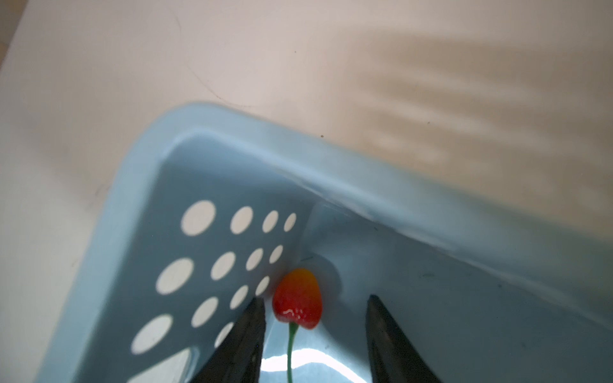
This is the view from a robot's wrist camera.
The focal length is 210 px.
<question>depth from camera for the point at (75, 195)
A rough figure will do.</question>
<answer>about 19 centimeters</answer>
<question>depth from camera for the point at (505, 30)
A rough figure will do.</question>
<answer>about 10 centimeters</answer>
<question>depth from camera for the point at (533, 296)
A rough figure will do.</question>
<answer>about 8 centimeters</answer>
